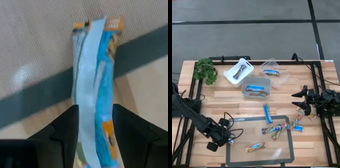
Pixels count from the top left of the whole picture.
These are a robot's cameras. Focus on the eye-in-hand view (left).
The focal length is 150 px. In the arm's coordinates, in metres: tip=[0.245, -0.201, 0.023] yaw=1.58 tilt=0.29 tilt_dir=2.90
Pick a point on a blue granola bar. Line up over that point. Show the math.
Blue granola bar: pixel (95, 88)
Spot straight below the gripper: (95, 108)
Gap right in the picture ≈ 0.001 m
Gap up in the picture ≈ 0.015 m
Picture right, in the arm's axes = (cos(yaw), sin(yaw)) = (cos(1.58), sin(1.58)) = (-0.009, 1.000)
Picture up, in the arm's axes = (-sin(yaw), cos(yaw)) = (-1.000, -0.009)
Move = gap right * picture right + gap up * picture up = 0.001 * (-0.009, 1.000) + 0.015 * (-1.000, -0.009) = (-0.015, 0.001) m
New position = tip + move = (0.245, -0.201) + (-0.015, 0.001) = (0.230, -0.200) m
Distance to move = sqrt((-0.015)^2 + 0.001^2) = 0.015 m
Lined up to begin with (within 0.02 m)? 0.015 < 0.02, so yes
